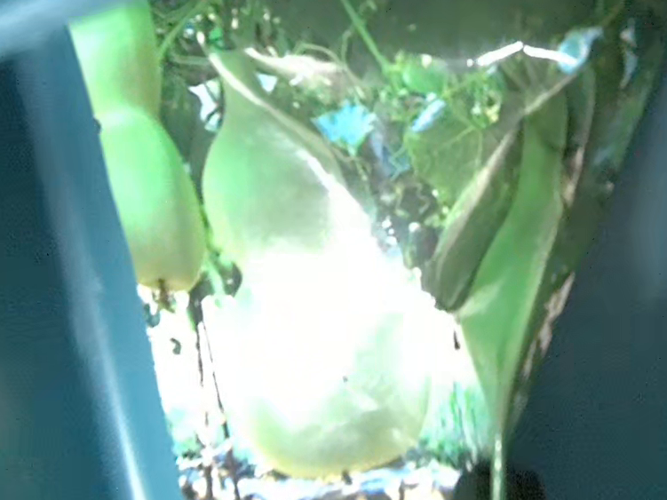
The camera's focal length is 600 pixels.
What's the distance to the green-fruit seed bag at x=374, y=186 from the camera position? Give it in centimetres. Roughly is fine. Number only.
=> 12
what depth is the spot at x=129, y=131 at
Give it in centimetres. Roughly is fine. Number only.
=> 14
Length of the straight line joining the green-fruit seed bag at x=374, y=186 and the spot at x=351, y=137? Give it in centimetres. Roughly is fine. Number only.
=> 1
